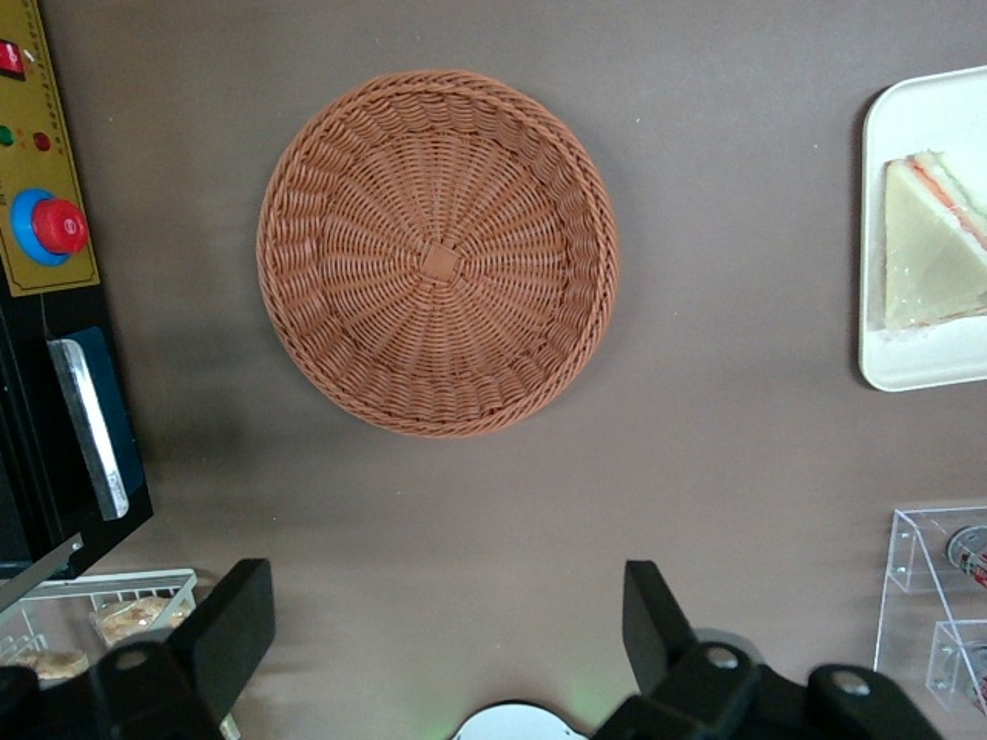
**Question:** Which is longer when measured in real life, the red button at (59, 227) or the reddish-brown wicker basket at (437, 235)?
**Answer:** reddish-brown wicker basket

**Question:** hey, in this photo is the red button on the left or right side of the reddish-brown wicker basket at (437, 235)?
**Answer:** left

